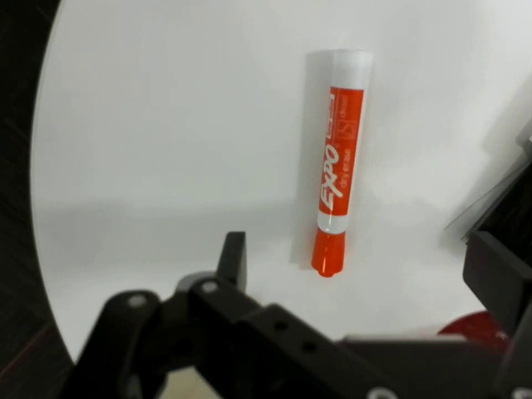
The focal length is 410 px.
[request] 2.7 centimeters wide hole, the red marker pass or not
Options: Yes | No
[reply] Yes
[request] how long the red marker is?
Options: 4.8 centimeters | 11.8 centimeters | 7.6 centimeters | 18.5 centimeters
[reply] 11.8 centimeters
